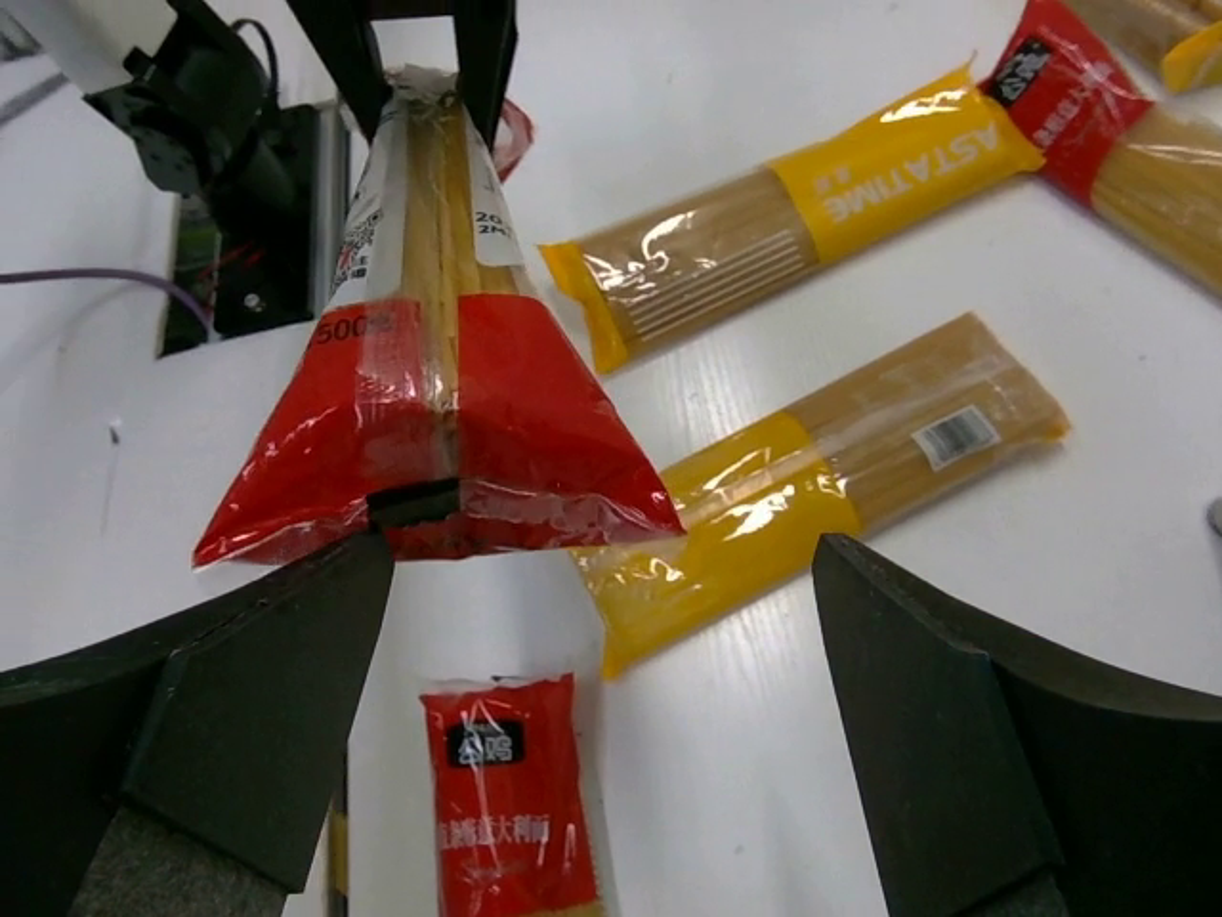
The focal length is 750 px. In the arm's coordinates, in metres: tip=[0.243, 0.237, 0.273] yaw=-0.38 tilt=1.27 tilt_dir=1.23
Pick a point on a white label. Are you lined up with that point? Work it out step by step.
White label: at (961, 434)
Spot straight below the gripper: (672, 684)
Error right in the picture ~ 0.152 m
Error up in the picture ~ 0.120 m
Picture right, in the arm's axes = (cos(yaw), sin(yaw)) = (cos(-0.38), sin(-0.38)) = (0.929, -0.371)
Picture up, in the arm's axes = (-sin(yaw), cos(yaw)) = (0.371, 0.929)
Move = error right * picture right + error up * picture up = 0.152 * (0.929, -0.371) + 0.120 * (0.371, 0.929) = (0.186, 0.055) m
New position = tip + move = (0.243, 0.237) + (0.186, 0.055) = (0.429, 0.292) m
Distance to move = sqrt(0.186**2 + 0.055**2) = 0.194 m
Lined up (within 0.02 m)? 0.194 >= 0.02, so no
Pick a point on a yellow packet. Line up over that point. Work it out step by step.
Yellow packet: at (669, 272)
Spot straight below the gripper: (672, 684)
Error right in the picture ~ 0.003 m
Error up in the picture ~ 0.235 m
Picture right, in the arm's axes = (cos(yaw), sin(yaw)) = (cos(-0.38), sin(-0.38)) = (0.929, -0.371)
Picture up, in the arm's axes = (-sin(yaw), cos(yaw)) = (0.371, 0.929)
Move = error right * picture right + error up * picture up = 0.003 * (0.929, -0.371) + 0.235 * (0.371, 0.929) = (0.090, 0.217) m
New position = tip + move = (0.243, 0.237) + (0.090, 0.217) = (0.333, 0.454) m
Distance to move = sqrt(0.090**2 + 0.217**2) = 0.235 m
Lined up to begin with (within 0.02 m)? 0.235 >= 0.02, so no
